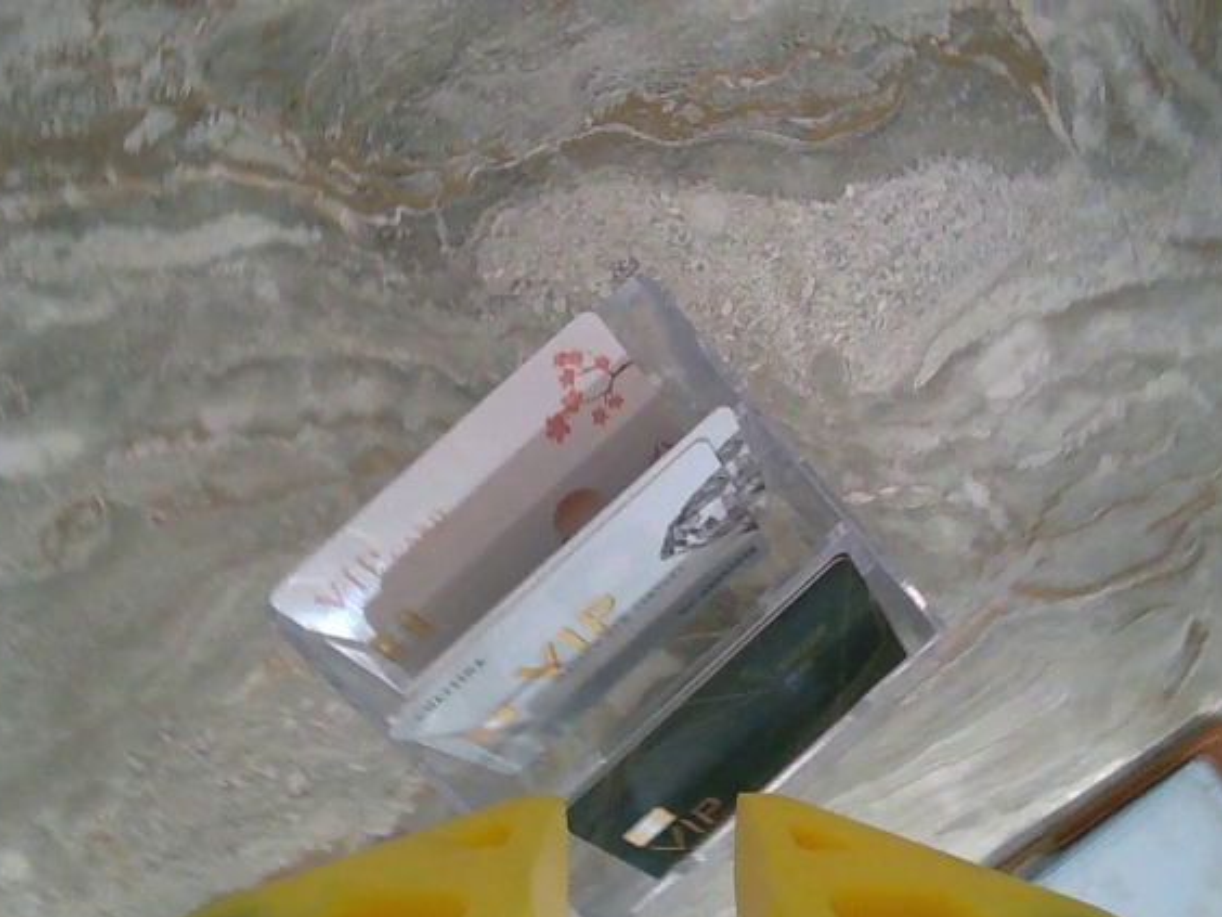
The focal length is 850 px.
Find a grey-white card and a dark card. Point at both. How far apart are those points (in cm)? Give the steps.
Grey-white card: at (605, 575), depth ~ 17.7 cm
Dark card: at (746, 705), depth ~ 19.2 cm
Difference in the image plane ~ 4.4 cm
Depth difference = 19.2 - 17.7 = 1.5 cm
Total distance = sqrt(difference in the image plane**2 + depth difference**2) = sqrt(4.4**2 + 1.5**2) = 4.6 cm
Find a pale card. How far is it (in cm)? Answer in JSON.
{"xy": [501, 504], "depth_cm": 17.7}
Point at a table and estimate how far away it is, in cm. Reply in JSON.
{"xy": [191, 263], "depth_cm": 23.6}
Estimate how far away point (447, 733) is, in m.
0.180
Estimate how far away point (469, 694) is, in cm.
17.6
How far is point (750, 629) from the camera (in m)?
0.184
